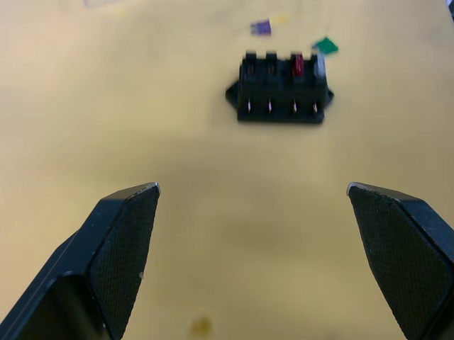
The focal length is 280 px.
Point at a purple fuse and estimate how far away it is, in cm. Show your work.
Position in the image: (260, 27)
Opposite edges: (250, 27), (270, 27)
Size in pixels = 270 - 250 = 20 px
Real size ≈ 1.9 cm
Depth = focal length · real size / size in pixels = 280 · 1.9 / 20 = 26.6 cm
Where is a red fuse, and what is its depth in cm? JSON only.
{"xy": [299, 67], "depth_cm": 18.7}
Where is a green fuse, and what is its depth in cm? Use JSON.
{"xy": [325, 45], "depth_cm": 24.5}
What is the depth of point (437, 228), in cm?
6.5
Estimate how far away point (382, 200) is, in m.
0.080
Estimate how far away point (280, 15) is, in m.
0.271
